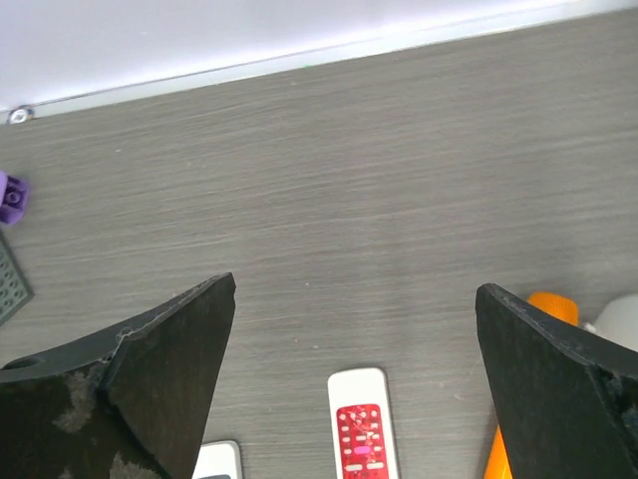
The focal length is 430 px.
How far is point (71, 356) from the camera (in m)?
0.080
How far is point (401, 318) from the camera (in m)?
0.420
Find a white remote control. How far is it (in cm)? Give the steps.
Location: (360, 413)
Edges: (332, 429), (390, 422)
Apparent span = √((390 − 332)² + (429 − 422)²) = 58 px
True span ≈ 5.4 cm
Depth = focal length × true span ÷ apparent span = 430 × 5.4 ÷ 58 = 40.0 cm
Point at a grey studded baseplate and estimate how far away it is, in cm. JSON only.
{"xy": [2, 293], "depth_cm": 51.6}
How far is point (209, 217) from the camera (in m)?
0.495
